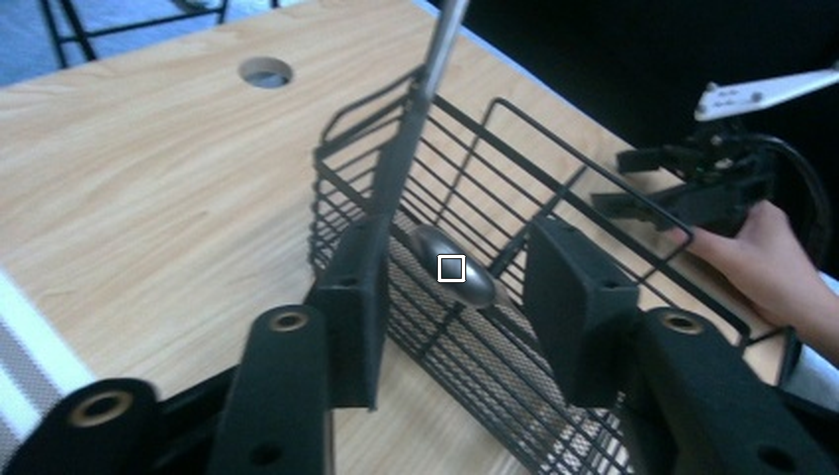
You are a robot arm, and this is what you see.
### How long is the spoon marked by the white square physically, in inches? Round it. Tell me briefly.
2 inches end to end.

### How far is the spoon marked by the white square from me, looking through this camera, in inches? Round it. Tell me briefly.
Roughly 7 inches.

